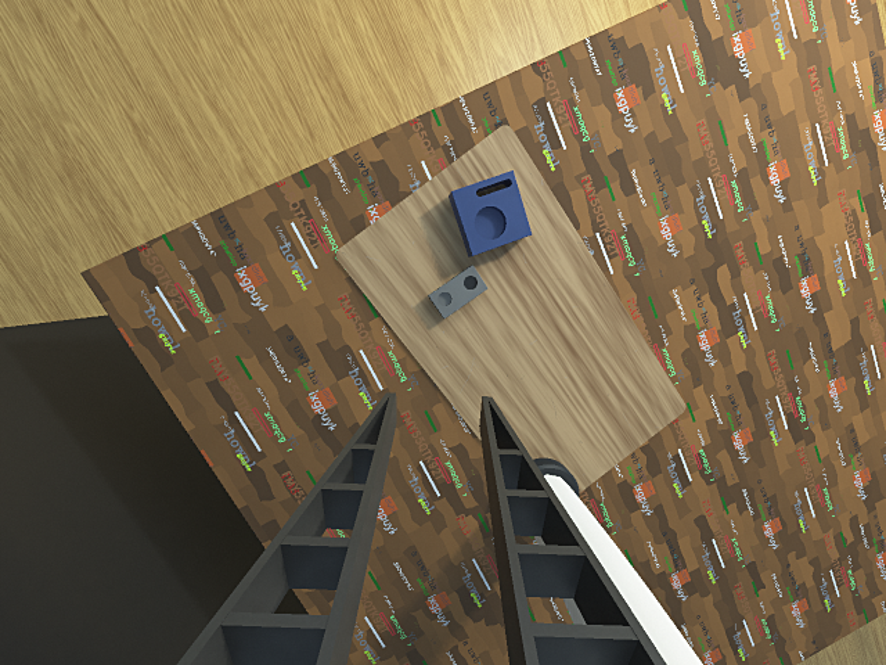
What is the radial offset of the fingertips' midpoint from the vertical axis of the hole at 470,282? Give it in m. 0.081
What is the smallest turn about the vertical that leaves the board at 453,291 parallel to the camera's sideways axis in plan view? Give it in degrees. 34
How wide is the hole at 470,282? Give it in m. 0.016
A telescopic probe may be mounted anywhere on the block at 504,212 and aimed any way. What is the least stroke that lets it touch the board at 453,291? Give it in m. 0.009
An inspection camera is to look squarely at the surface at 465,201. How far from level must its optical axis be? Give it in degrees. 90
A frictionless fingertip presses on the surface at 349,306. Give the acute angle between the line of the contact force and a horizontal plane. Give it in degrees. 90
